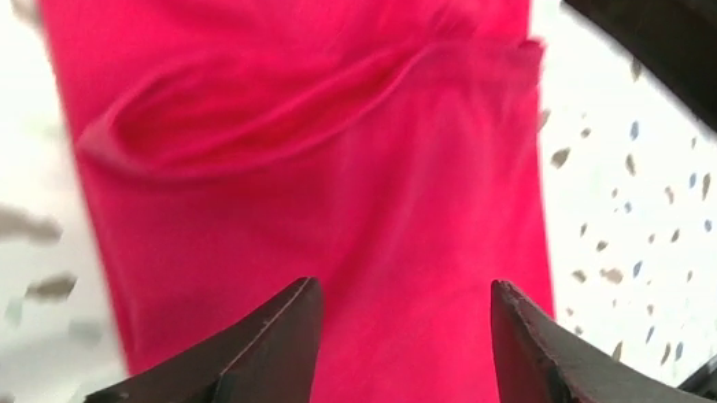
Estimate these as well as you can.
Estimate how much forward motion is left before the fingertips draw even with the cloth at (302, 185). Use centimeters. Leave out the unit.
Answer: 6.8
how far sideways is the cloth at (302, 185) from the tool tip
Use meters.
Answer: left by 0.044
